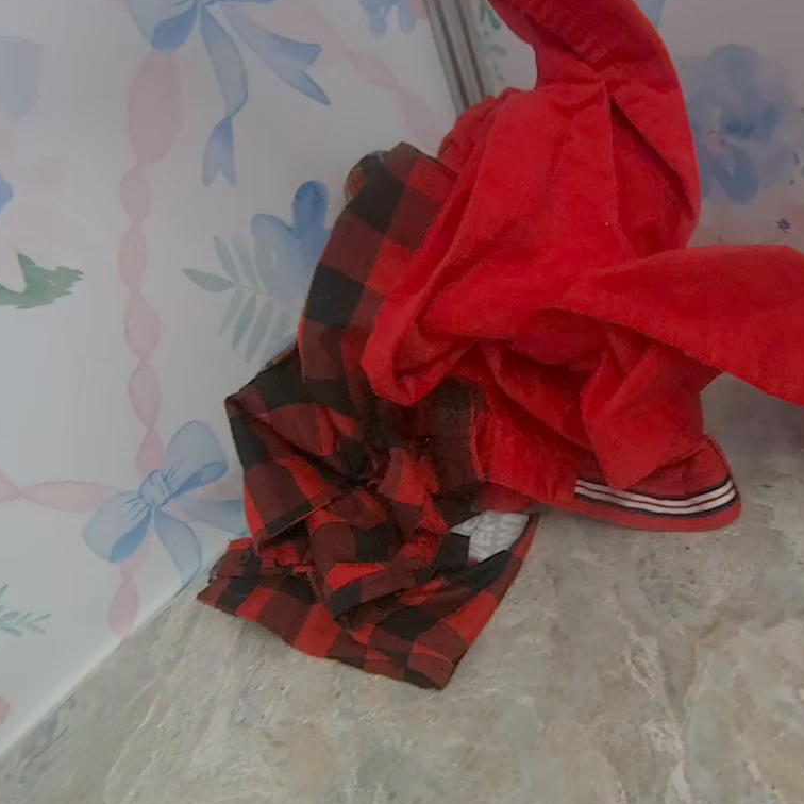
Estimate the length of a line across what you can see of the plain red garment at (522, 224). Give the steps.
Actual size ≈ 24.3 cm
Edges: (367, 346), (683, 99)
Size in the image = √((683 − 367)² + (346 − 99)²) = 401 px
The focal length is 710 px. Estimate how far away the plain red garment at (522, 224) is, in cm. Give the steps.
Depth = focal length × actual size ÷ size in the image = 710 × 24.3 ÷ 401 = 43.0 cm
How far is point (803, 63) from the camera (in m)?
0.588
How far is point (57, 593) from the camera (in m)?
0.612
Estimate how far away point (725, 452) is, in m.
0.564
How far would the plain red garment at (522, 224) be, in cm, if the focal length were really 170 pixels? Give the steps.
Depth = focal length × actual size ÷ size in the image = 170 × 24.3 ÷ 401 = 10.3 cm
